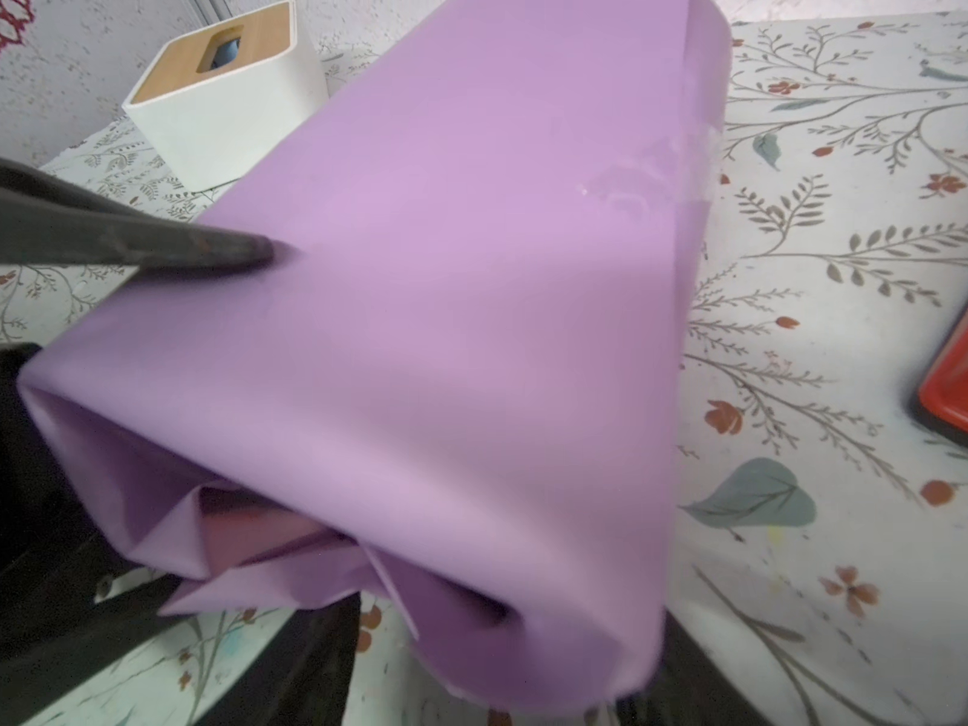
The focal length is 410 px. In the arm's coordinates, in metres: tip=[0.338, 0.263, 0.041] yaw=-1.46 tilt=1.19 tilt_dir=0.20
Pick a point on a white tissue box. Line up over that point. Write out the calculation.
White tissue box: pixel (214, 109)
Where the gripper would land: (503, 611)
Offset right in the picture: about -0.182 m
Offset up in the picture: about 0.274 m
Picture right, in the arm's axes = (cos(yaw), sin(yaw)) = (cos(-1.46), sin(-1.46)) = (0.111, -0.994)
Picture up, in the arm's axes = (-sin(yaw), cos(yaw)) = (0.994, 0.111)
Move = offset right * picture right + offset up * picture up = -0.182 * (0.111, -0.994) + 0.274 * (0.994, 0.111) = (0.252, 0.211) m
Goal = tip + move = (0.338, 0.263) + (0.252, 0.211) = (0.590, 0.474) m
Distance to move = sqrt(0.252^2 + 0.211^2) = 0.329 m
Lined up before moving (within 0.02 m)? 0.329 >= 0.02, so no
